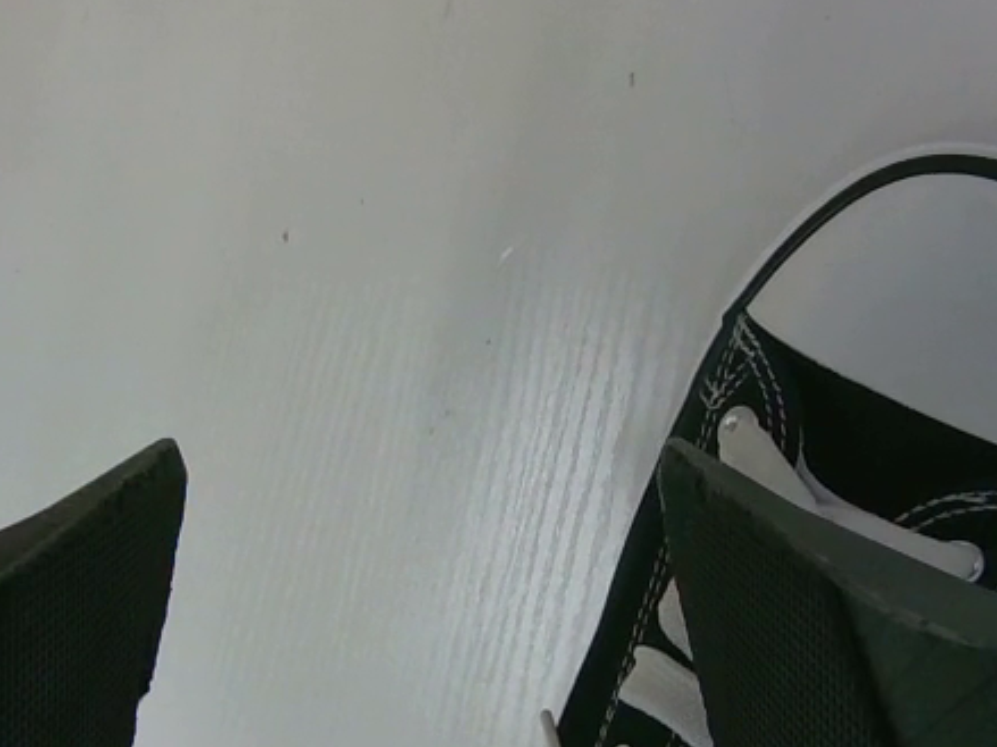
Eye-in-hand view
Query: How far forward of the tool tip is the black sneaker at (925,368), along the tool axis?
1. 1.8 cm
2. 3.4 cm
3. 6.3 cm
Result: 1.
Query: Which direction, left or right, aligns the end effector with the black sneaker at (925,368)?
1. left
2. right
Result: 2.
